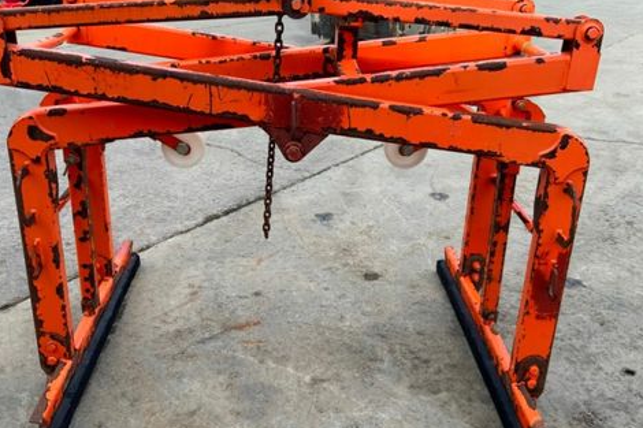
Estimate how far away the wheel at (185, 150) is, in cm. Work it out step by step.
Endpoints: (161, 149), (205, 149)
True size ≈ 15.4 cm
Size in the image = 205 − 161 = 44 px
Focal length ≈ 690 px
Depth = focal length × true size / size in the image = 690 × 15.4 / 44 = 241.5 cm
